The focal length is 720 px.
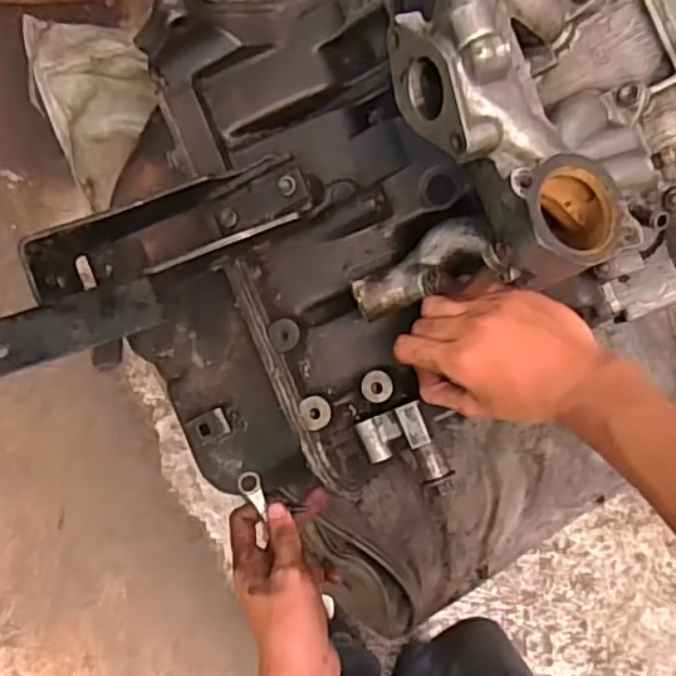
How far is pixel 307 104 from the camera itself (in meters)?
0.536

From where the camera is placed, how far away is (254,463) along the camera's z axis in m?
0.553

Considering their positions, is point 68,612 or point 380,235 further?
point 68,612

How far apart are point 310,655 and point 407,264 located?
256mm

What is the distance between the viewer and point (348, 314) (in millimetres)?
518

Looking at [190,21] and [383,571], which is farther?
[383,571]

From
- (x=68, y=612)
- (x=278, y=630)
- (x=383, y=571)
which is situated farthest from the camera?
(x=68, y=612)

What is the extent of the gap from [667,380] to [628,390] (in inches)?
13.88

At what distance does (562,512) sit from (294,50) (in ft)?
1.637

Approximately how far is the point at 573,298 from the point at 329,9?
0.881 feet

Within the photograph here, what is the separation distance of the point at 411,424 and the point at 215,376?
16.7cm

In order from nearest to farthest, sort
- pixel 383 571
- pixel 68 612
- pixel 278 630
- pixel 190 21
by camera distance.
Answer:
pixel 278 630 → pixel 190 21 → pixel 383 571 → pixel 68 612

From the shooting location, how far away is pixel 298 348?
0.521m

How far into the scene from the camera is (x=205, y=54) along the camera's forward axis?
0.523 meters

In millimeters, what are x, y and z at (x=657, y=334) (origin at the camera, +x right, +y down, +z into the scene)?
(322, -1, 712)

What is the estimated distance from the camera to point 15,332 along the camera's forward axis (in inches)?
16.80

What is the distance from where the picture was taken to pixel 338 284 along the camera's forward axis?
524mm

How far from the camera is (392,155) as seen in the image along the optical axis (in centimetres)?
51.5

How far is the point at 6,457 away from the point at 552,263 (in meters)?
1.029

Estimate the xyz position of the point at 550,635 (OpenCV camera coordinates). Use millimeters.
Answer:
(382, 533, 1242)

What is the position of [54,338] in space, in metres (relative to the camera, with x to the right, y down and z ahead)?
(-0.167, 0.002, 0.428)

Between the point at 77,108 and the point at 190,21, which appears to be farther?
the point at 77,108

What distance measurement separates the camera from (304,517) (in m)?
0.519
